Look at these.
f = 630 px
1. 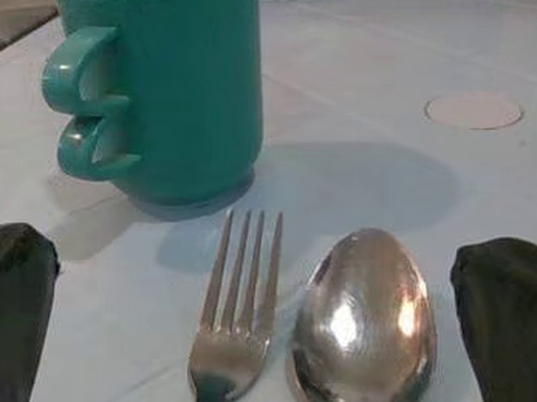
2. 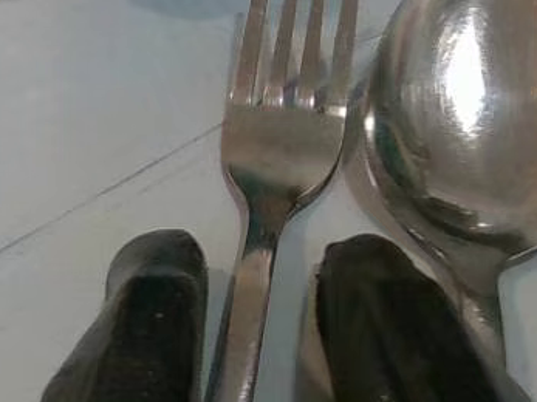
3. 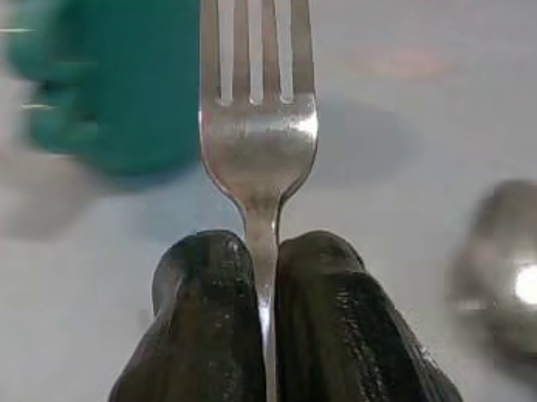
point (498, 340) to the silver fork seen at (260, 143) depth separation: 61 mm
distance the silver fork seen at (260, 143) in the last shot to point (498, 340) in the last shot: 100 mm
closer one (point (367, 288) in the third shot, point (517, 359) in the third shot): point (367, 288) in the third shot
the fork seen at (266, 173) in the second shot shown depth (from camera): 118 mm
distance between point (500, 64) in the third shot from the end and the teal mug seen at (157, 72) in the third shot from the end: 253 mm
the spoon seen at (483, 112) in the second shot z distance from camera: 112 mm
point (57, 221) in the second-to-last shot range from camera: 113 mm
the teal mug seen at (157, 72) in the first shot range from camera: 226 mm
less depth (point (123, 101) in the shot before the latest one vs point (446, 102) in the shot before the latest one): point (446, 102) in the shot before the latest one
